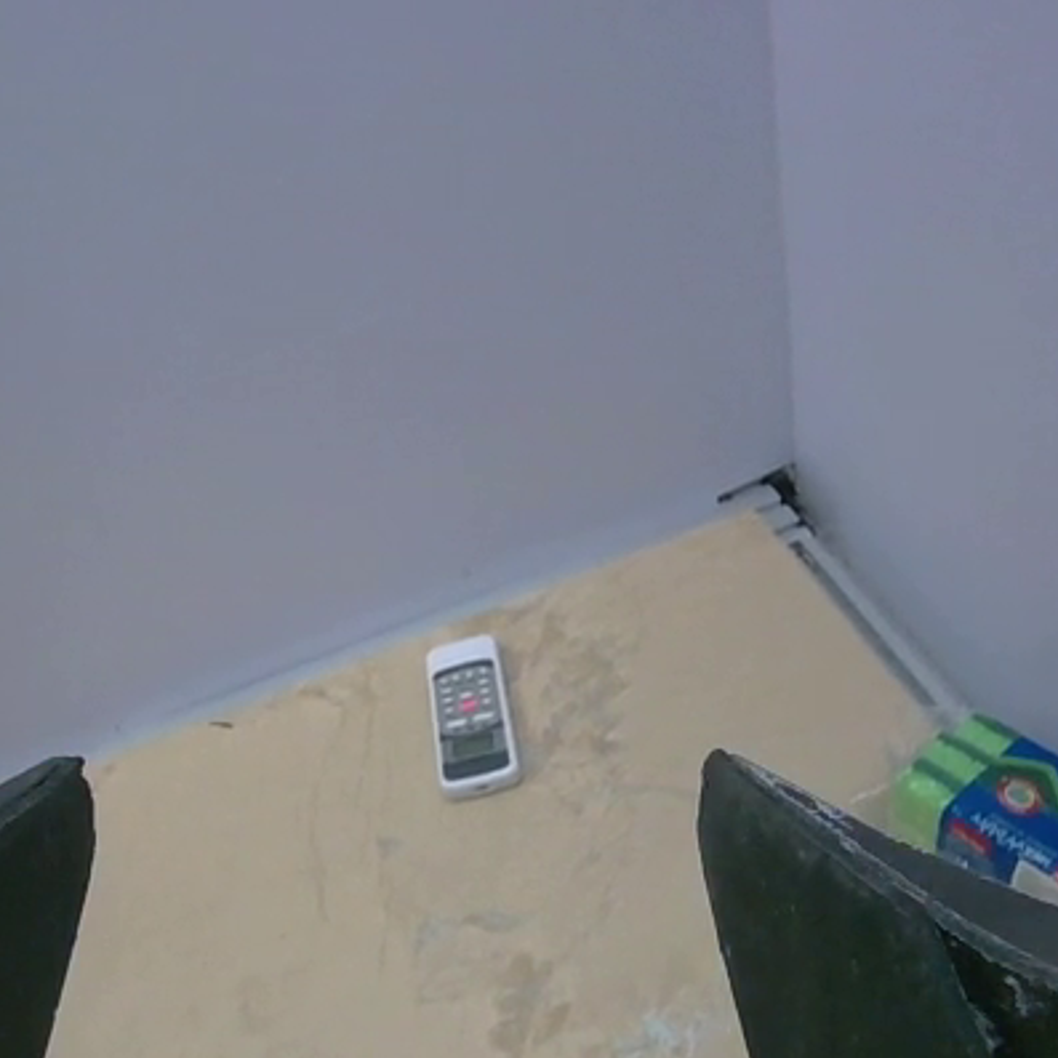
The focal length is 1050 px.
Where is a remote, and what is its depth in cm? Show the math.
Location: (465, 670)
Edge pixels: (434, 723), (508, 710)
Size in pixels = √((508 - 434)² + (723 - 710)²) = 75 px
Physical size ≈ 5.1 cm
Depth = focal length · physical size / size in pixels = 1050 · 5.1 / 75 = 71.4 cm
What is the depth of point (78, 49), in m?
0.55
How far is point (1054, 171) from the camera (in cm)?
43.3
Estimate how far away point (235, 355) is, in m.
0.67
